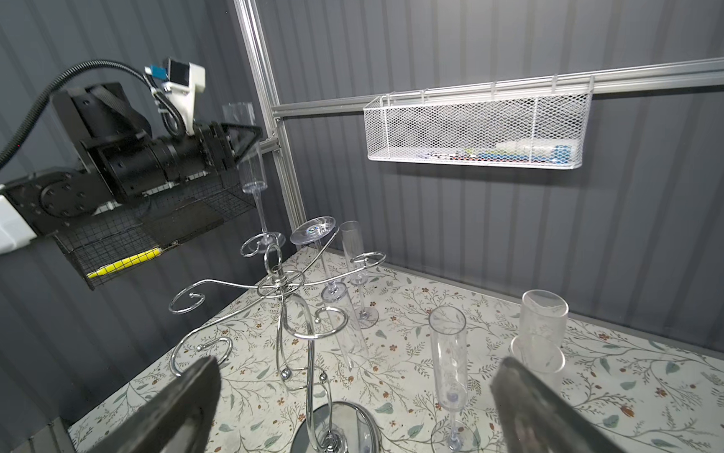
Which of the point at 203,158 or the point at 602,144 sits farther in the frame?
the point at 602,144

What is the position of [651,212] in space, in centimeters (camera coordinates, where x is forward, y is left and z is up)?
(50.8, -51.4, 2.5)

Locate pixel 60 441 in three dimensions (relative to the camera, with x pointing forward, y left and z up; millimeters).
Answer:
(556, 590, -392)

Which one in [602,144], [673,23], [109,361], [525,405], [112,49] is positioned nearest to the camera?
[525,405]

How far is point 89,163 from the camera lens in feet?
1.027

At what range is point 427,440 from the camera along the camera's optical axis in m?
0.475

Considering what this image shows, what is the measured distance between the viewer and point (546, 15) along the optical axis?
0.462 meters

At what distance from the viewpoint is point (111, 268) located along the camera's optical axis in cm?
52.4

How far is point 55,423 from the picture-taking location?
589 millimetres

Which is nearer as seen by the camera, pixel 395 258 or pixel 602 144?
pixel 602 144

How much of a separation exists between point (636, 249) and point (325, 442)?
2.134 ft

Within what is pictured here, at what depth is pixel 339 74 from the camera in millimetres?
731

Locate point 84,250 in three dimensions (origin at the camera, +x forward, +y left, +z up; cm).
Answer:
(57.6, 57.8, -4.5)

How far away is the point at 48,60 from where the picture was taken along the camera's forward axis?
50.3cm

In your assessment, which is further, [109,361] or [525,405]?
[109,361]

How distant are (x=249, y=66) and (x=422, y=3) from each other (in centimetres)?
54.9

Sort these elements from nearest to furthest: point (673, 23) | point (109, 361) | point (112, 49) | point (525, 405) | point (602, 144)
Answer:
point (525, 405), point (673, 23), point (602, 144), point (112, 49), point (109, 361)

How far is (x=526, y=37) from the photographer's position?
0.489 m

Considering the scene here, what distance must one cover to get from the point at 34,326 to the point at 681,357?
122.5 centimetres

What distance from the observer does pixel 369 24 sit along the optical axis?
629 millimetres

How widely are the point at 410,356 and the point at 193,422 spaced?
0.589 meters

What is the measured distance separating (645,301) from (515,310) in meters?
0.232
